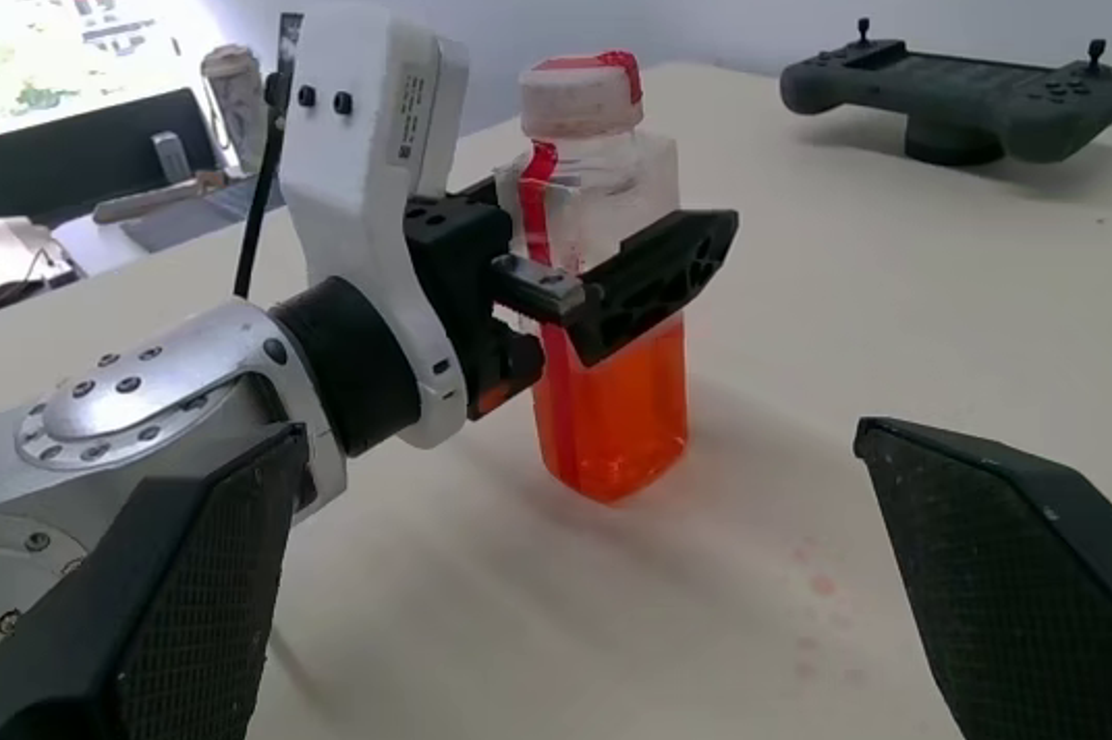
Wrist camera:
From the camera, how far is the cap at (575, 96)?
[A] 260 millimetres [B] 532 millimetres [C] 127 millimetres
[A] 260 millimetres
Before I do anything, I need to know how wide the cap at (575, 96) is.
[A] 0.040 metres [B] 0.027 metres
[B] 0.027 metres
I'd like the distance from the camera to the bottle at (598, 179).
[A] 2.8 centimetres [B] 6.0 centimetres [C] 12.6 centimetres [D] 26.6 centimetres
[D] 26.6 centimetres
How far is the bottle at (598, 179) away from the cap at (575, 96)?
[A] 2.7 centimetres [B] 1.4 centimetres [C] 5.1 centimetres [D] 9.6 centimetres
[A] 2.7 centimetres
